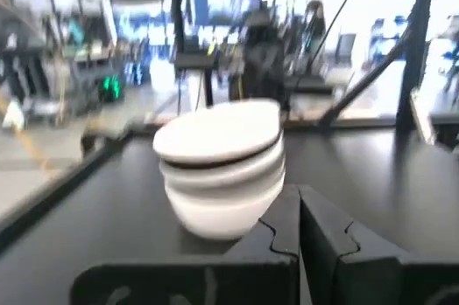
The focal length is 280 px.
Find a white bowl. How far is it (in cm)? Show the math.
Pixel: (226, 175)
Opposite edges: (164, 179), (283, 155)
Apparent size = sqrt((283 - 164)^2 + (179 - 155)^2) = 121 px
True size: about 14.4 cm
Distance from the camera = focal length * true size / apparent size = 280 * 14.4 / 121 = 33.3 cm
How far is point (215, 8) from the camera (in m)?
1.22
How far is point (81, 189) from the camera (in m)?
0.47
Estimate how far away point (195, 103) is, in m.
1.85
